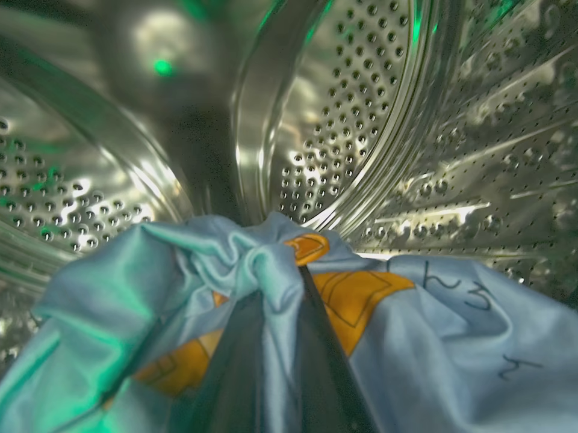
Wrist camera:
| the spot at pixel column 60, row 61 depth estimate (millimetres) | 183 |
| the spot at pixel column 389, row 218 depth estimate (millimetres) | 293 |
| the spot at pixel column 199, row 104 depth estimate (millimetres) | 219 |
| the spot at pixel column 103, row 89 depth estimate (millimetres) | 201 |
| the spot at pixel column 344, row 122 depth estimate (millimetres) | 285 |
